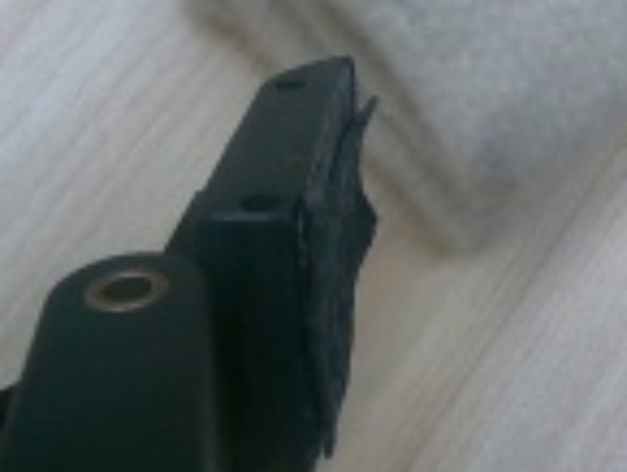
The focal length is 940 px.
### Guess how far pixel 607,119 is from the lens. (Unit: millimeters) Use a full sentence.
Pixel 607,119 is at a depth of 147 mm.

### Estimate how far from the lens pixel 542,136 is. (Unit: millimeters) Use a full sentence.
The z-distance from the camera to pixel 542,136 is 144 mm.

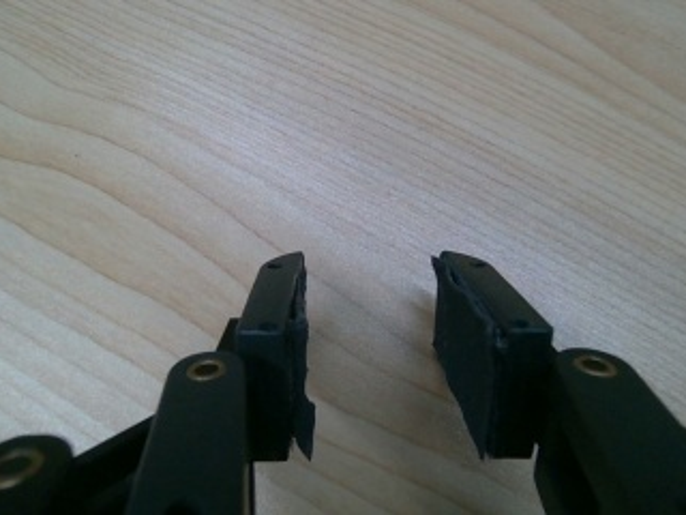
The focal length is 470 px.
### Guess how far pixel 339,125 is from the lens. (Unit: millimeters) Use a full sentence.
Pixel 339,125 is at a depth of 133 mm.

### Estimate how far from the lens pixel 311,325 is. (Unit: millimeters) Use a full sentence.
The z-distance from the camera to pixel 311,325 is 114 mm.

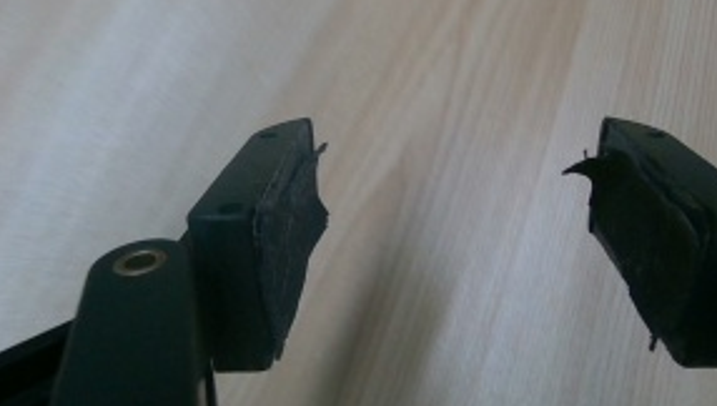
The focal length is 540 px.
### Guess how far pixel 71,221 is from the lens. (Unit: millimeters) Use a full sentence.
Pixel 71,221 is at a depth of 129 mm.

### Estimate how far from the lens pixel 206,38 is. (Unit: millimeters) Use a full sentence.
The z-distance from the camera to pixel 206,38 is 147 mm.

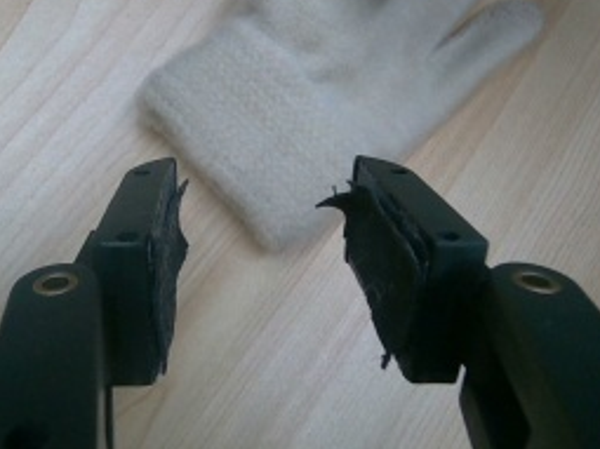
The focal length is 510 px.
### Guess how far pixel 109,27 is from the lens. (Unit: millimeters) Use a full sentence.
Pixel 109,27 is at a depth of 179 mm.

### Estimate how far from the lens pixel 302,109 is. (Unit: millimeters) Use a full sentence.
The z-distance from the camera to pixel 302,109 is 174 mm.

